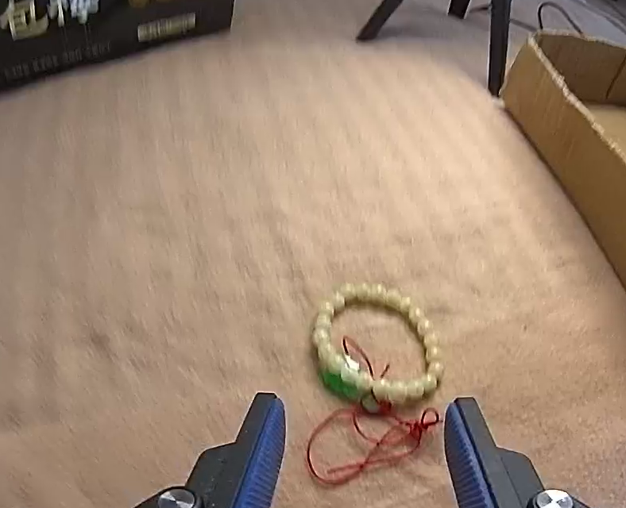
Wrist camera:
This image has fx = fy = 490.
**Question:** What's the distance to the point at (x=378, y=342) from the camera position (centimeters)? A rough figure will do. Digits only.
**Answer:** 22

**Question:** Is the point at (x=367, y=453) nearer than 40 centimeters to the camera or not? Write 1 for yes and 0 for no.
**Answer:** 1

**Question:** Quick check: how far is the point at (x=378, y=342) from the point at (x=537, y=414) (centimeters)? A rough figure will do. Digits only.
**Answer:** 9

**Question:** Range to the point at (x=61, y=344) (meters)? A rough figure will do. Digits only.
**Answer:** 0.21

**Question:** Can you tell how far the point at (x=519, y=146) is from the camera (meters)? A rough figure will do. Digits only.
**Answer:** 0.32

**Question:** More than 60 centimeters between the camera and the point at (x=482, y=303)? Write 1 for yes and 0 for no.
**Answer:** 0

